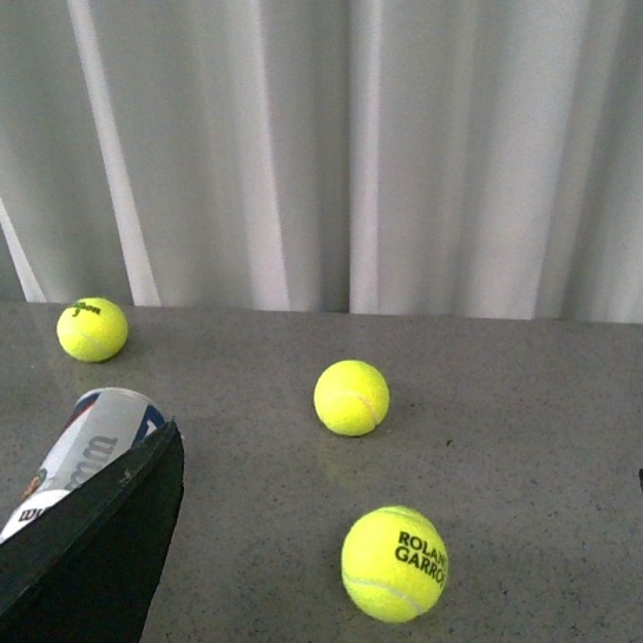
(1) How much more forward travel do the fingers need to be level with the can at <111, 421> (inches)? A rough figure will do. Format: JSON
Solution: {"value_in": 10}
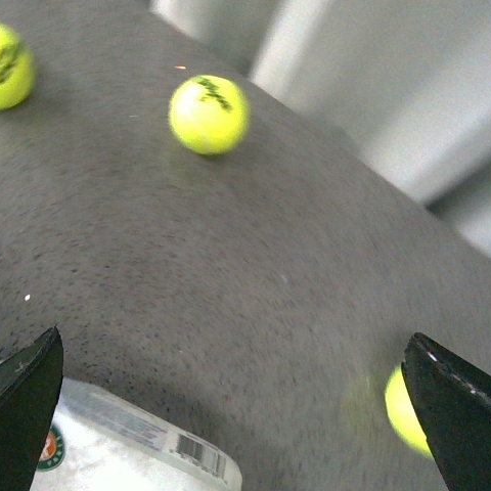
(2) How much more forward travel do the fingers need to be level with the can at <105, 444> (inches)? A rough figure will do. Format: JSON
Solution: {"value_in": 2}
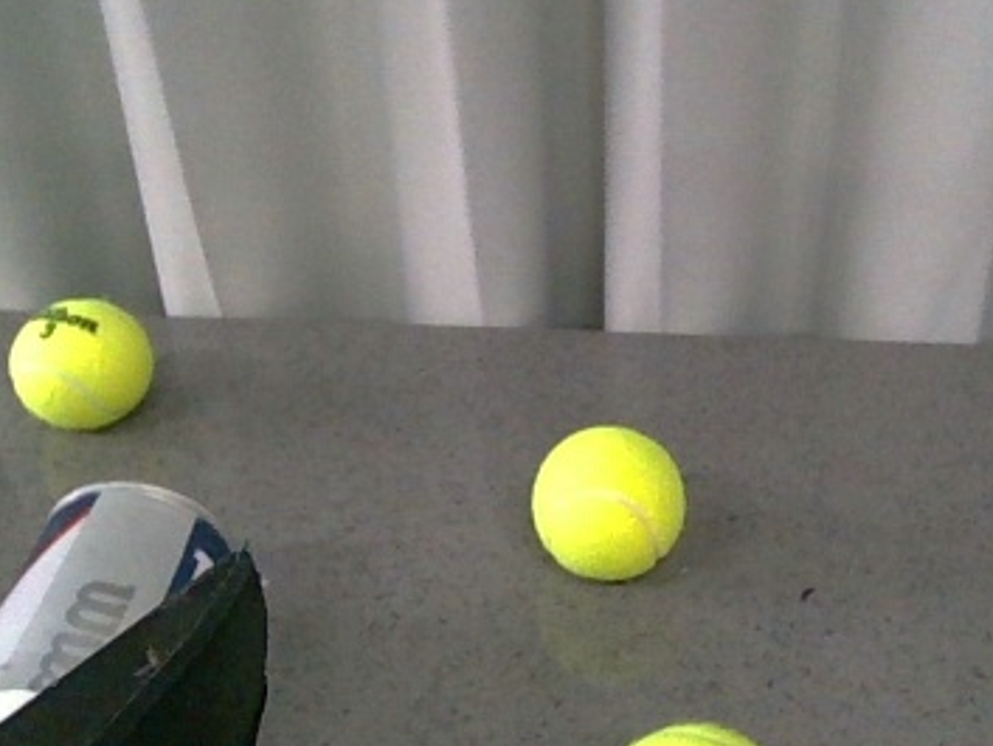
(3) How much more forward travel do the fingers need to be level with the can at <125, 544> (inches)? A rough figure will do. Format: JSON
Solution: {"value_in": 10}
